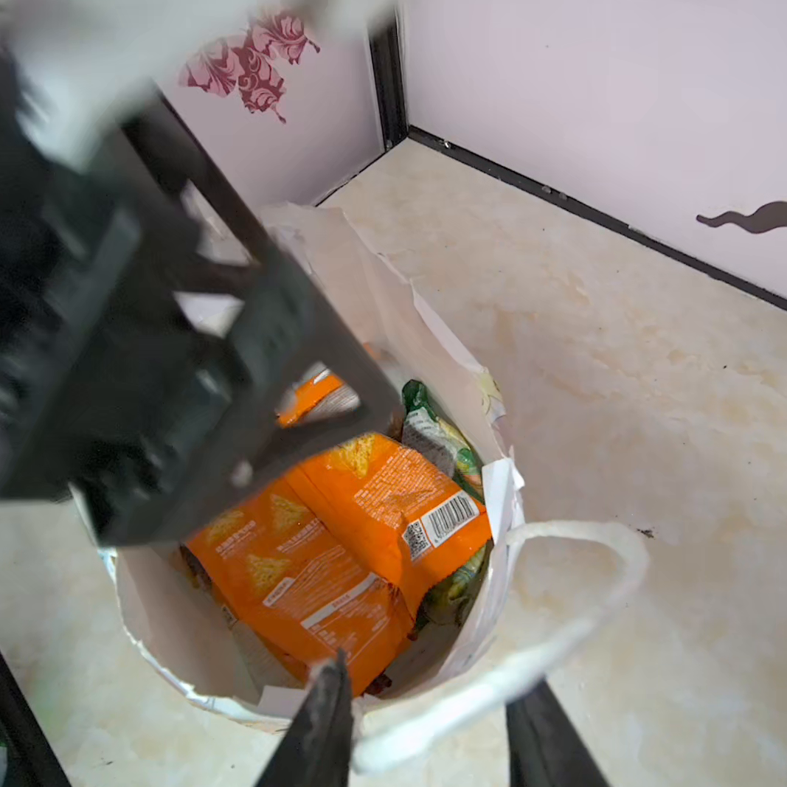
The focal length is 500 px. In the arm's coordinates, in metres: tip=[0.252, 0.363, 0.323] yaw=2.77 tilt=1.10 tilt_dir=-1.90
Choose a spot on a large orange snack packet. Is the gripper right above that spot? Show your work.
Large orange snack packet: at (285, 575)
Where the gripper would land: (461, 756)
Offset right in the image: about -0.076 m
Offset up in the image: about 0.062 m
Image right, in the arm's axes = (cos(yaw), sin(yaw)) = (cos(2.77), sin(2.77)) = (-0.932, 0.363)
Image up, in the arm's axes = (-sin(yaw), cos(yaw)) = (-0.363, -0.932)
Move = offset right * image right + offset up * image up = -0.076 * (-0.932, 0.363) + 0.062 * (-0.363, -0.932) = (0.048, -0.085) m
Goal = tip + move = (0.252, 0.363) + (0.048, -0.085) = (0.300, 0.278) m
Length of the move = sqrt(0.048^2 + (-0.085)^2) = 0.098 m
Lined up (within 0.02 m)? 0.098 >= 0.02, so no
